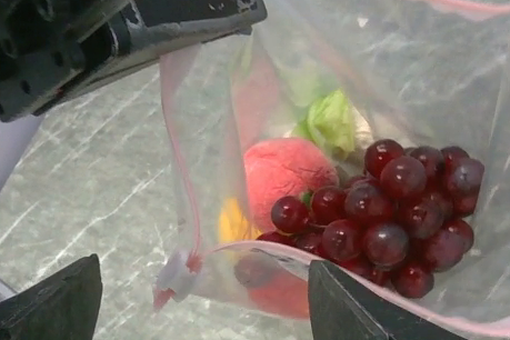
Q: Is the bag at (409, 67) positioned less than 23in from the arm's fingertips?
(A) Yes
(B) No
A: (A)
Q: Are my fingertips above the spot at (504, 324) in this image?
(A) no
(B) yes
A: (B)
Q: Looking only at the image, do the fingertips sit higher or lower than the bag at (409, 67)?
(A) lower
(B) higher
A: (A)
